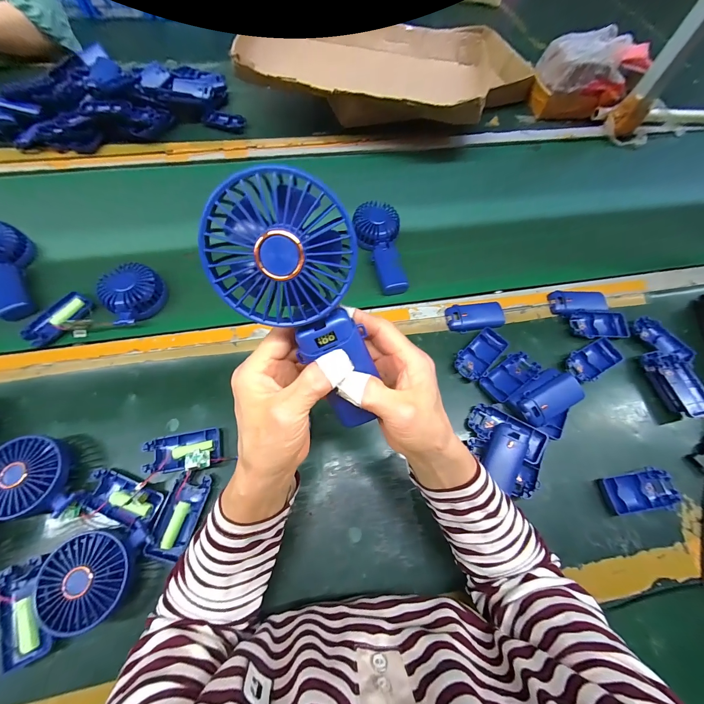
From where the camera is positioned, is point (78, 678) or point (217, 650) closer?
point (217, 650)

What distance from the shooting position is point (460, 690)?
0.630ft

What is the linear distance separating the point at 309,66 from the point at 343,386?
969 mm

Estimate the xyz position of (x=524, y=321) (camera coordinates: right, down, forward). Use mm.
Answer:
(294, -51, 517)

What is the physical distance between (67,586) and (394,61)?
119.6 centimetres

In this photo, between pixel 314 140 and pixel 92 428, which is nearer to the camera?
pixel 92 428

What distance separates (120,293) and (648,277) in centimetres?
88.8

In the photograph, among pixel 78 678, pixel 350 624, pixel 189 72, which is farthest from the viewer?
pixel 189 72

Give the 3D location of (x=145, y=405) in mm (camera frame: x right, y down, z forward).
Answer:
(-284, 73, 417)

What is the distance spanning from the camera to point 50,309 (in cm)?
46.4

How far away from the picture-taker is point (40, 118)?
62.4cm

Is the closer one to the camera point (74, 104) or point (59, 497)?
point (59, 497)

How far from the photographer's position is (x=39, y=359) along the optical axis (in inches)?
16.47

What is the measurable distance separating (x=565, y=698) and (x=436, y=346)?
0.37 meters

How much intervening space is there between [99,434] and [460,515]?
460mm

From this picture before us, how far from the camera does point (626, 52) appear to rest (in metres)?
0.72

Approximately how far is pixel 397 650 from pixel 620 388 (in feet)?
1.62

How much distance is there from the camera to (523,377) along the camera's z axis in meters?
0.46

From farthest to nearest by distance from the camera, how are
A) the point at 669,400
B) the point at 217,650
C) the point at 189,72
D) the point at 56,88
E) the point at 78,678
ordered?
the point at 189,72 → the point at 56,88 → the point at 669,400 → the point at 78,678 → the point at 217,650

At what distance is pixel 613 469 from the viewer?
42.4cm

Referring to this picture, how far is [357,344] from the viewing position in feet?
0.68

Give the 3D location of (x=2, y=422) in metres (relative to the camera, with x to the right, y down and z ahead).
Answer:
(-0.459, 0.092, 0.400)

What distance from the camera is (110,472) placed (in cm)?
37.4
